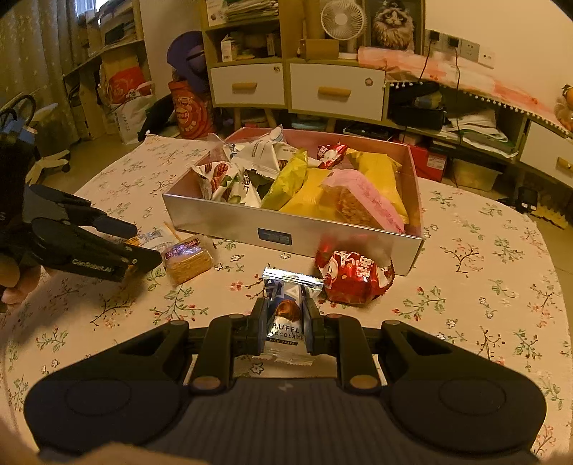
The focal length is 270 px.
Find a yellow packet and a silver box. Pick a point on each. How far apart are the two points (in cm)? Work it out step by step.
Yellow packet: at (289, 181), depth ≈ 24.5 cm
Silver box: at (257, 226), depth ≈ 23.7 cm
Gap across the image ≈ 5.2 cm
Depth gap = 24.5 - 23.7 = 0.8 cm
Distance = √(gap across the image² + depth gap²) = √(5.2² + 0.8²) = 5.3 cm
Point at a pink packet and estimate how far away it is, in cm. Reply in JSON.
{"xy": [361, 204], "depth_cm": 20.8}
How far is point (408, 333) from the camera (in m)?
0.08
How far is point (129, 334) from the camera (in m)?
0.19
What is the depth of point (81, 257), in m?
0.15
